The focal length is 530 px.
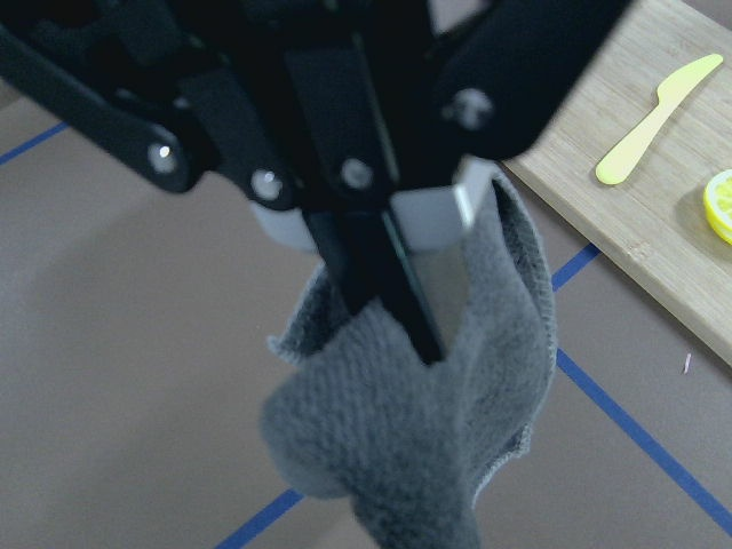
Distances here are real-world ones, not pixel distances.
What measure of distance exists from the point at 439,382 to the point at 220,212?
0.356m

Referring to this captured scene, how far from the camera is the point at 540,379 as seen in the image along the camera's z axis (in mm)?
153

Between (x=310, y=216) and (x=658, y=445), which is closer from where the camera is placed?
(x=310, y=216)

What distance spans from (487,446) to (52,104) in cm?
13.3

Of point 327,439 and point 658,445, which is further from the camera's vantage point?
point 658,445

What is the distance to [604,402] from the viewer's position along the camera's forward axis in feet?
1.104

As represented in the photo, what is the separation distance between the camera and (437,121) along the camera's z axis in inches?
2.76

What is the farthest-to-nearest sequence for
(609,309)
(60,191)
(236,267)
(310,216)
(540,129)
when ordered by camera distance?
(60,191) > (236,267) > (609,309) > (310,216) > (540,129)

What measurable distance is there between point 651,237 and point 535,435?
6.40 inches

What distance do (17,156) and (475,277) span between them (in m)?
0.501

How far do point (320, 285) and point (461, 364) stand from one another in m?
0.054

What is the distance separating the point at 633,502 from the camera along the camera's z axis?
309mm

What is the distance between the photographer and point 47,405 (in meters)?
0.366

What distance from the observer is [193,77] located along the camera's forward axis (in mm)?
75

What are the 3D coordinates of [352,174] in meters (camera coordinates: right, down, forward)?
(-0.002, -0.015, 0.079)

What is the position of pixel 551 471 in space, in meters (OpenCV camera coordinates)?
(0.112, 0.121, 0.320)

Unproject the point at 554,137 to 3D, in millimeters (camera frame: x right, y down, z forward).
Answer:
(147, -107, 417)

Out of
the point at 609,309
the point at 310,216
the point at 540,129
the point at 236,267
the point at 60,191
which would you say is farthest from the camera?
the point at 60,191

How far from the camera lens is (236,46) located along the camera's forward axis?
0.072m

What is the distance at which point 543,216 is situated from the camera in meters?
0.402

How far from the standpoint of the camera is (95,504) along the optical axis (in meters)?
0.333

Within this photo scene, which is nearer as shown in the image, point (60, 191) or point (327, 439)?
point (327, 439)

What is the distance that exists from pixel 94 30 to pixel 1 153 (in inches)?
19.48
